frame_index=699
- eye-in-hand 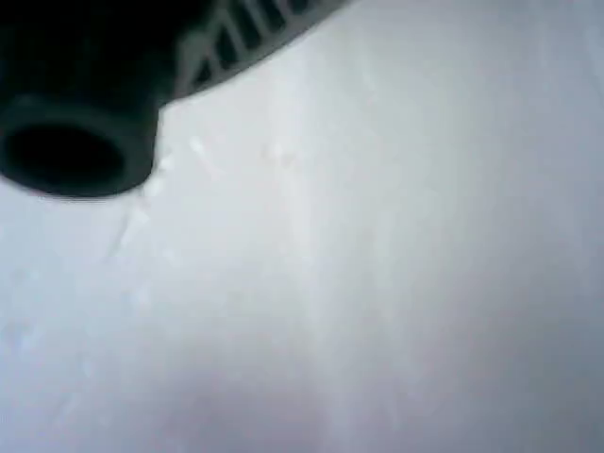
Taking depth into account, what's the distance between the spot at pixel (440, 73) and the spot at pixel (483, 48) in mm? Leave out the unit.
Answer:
21
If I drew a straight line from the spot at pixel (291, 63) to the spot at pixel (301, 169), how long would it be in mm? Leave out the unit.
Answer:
48
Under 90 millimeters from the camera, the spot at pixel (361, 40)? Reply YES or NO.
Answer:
NO
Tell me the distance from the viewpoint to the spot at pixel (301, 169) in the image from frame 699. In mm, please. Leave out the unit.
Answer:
205
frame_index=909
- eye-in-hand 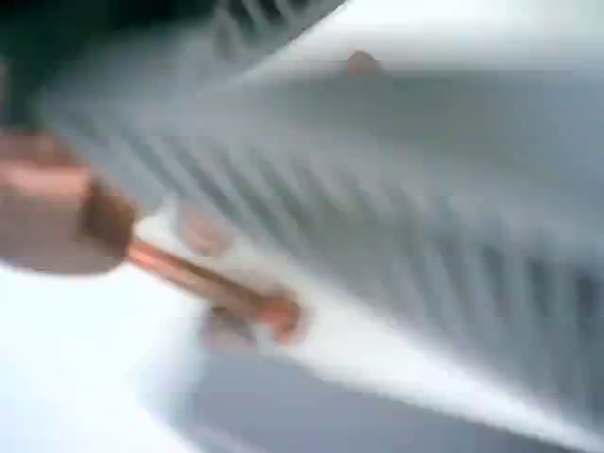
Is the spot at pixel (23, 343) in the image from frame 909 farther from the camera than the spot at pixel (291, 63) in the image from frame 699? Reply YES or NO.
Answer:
YES
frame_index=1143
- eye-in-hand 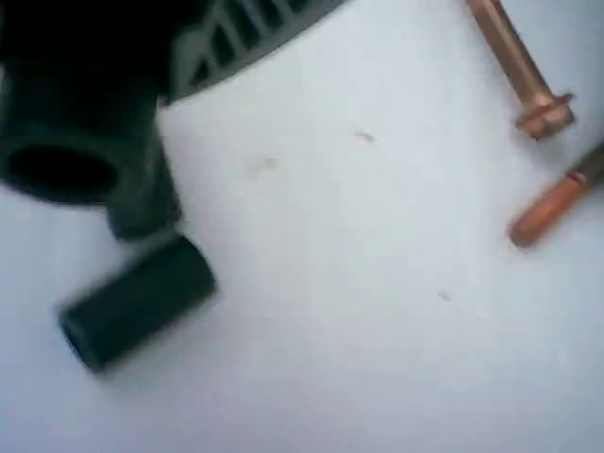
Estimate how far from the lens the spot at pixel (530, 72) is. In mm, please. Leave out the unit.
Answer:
207
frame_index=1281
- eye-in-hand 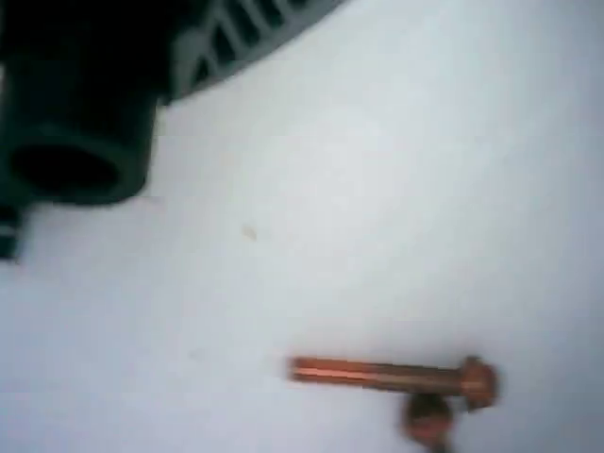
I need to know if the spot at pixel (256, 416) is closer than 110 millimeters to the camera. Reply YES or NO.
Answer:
NO
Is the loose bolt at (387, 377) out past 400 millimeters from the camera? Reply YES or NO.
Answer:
NO
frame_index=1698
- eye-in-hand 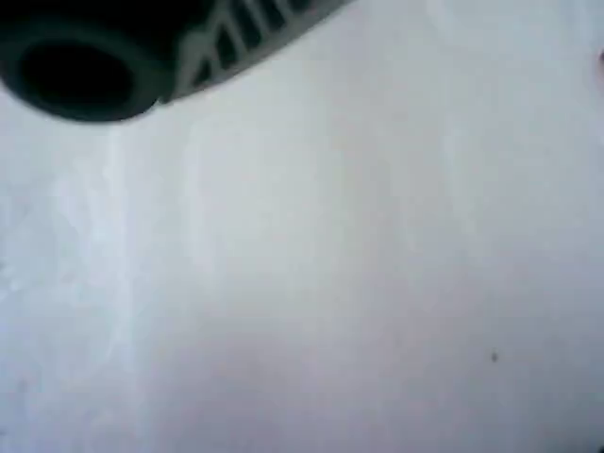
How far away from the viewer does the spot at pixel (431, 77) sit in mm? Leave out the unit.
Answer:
191
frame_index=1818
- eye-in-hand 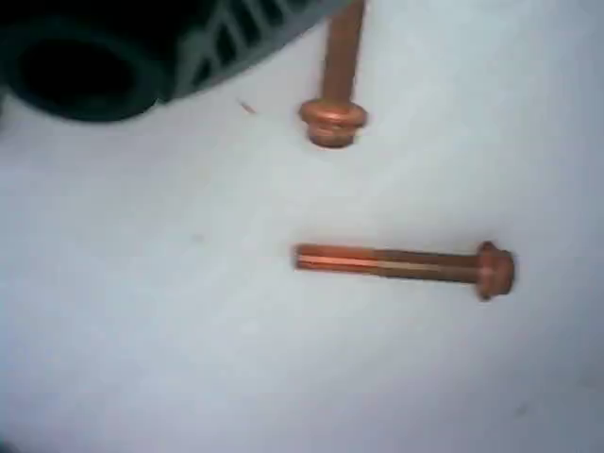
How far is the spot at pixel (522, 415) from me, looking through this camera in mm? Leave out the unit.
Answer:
223
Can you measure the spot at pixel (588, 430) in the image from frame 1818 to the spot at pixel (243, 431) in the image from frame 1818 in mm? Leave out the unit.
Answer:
179
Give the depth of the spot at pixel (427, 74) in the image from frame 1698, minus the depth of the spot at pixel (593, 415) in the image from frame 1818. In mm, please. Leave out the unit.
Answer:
-30
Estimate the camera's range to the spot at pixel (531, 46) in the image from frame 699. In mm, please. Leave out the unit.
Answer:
188
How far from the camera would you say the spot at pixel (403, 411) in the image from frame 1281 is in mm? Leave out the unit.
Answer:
242
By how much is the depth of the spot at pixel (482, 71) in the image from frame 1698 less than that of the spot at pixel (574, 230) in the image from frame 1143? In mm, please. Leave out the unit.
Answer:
34
